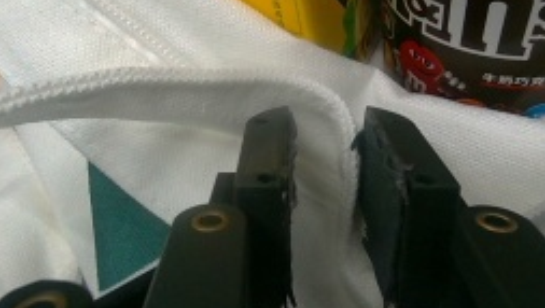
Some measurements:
Please verify whether the lens is less than 20 centimetres from pixel x=82, y=220.
(A) Yes
(B) No
(A) Yes
I need the actual distance from pixel x=82, y=220 to pixel x=74, y=190, not the on-screen one.
(A) 5.2 centimetres
(B) 8.9 centimetres
(C) 1.7 centimetres
(D) 3.0 centimetres
(C) 1.7 centimetres
What's the distance from my viewpoint to pixel x=496, y=39?
(A) 9.6 centimetres
(B) 6.2 centimetres
(A) 9.6 centimetres
How far do you reckon pixel x=496, y=39 is from pixel x=306, y=121?
(A) 7.7 centimetres
(B) 13.5 centimetres
(C) 4.4 centimetres
(D) 23.7 centimetres
(C) 4.4 centimetres
Taking 17 centimetres as the threshold, is pixel x=74, y=190 beyond it from the camera?
(A) No
(B) Yes
(A) No
